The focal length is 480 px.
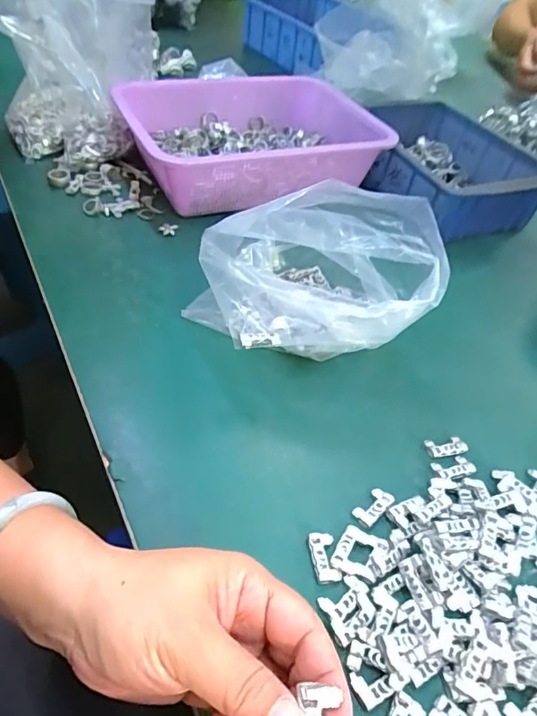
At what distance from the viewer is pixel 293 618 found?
0.629 feet

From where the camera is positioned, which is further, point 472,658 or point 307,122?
point 307,122

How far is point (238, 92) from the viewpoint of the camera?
0.662 meters

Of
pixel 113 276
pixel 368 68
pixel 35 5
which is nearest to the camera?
pixel 113 276

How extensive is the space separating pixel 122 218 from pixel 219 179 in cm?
11.6

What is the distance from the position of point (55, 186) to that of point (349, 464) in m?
0.460

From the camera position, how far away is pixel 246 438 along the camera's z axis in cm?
36.4

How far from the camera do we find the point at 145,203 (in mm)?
559

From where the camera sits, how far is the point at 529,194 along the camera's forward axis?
23.50 inches

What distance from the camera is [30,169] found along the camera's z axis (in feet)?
1.937

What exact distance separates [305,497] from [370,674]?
0.361 ft

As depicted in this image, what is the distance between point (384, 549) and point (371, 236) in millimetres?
235

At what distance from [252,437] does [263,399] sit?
0.038 meters

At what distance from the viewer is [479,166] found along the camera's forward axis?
2.260 ft

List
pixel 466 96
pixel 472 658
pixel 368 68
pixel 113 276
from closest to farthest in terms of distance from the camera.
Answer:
pixel 472 658 → pixel 113 276 → pixel 368 68 → pixel 466 96

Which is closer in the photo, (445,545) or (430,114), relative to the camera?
(445,545)

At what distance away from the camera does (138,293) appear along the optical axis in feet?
1.466

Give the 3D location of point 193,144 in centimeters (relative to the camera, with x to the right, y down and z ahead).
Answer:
(-9.5, -26.2, 60.5)

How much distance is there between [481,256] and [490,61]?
2.691 feet

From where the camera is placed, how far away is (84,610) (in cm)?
18.1

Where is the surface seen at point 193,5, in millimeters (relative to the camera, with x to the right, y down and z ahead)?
(-171, -780, 1105)

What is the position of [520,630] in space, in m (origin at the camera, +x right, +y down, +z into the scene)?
(0.140, 0.154, 0.273)

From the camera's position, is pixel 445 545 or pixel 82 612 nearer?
pixel 82 612
